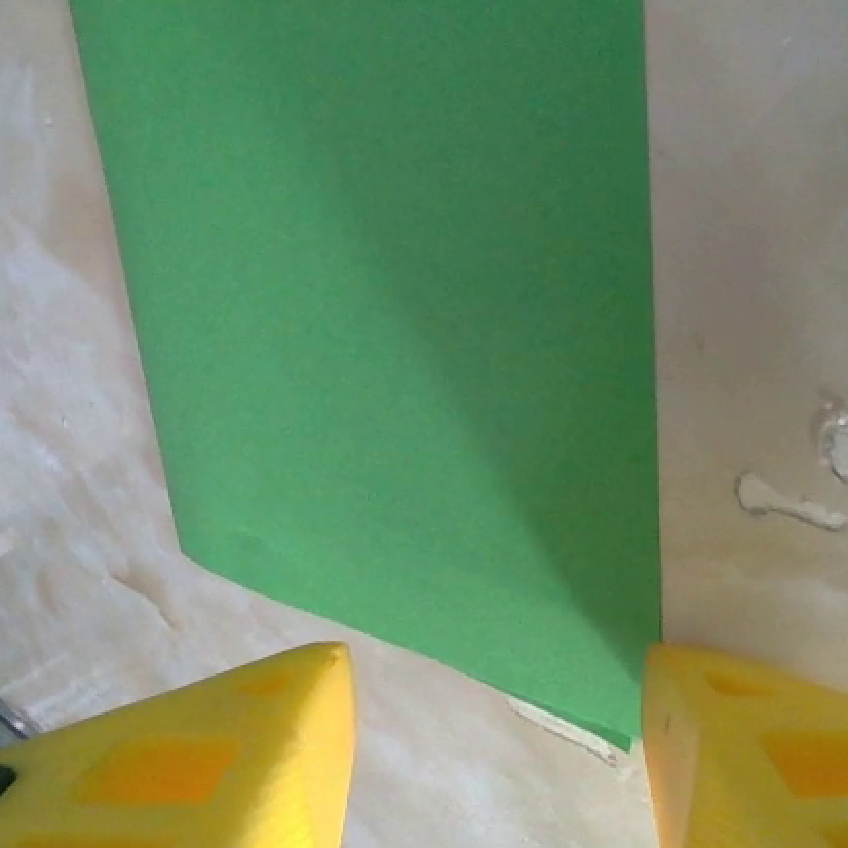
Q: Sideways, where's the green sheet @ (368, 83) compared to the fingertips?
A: Left by 0.6 in
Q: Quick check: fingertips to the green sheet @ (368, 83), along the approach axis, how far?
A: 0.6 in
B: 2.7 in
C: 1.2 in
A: C
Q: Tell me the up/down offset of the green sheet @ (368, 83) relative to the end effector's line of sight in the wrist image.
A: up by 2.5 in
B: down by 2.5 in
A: A
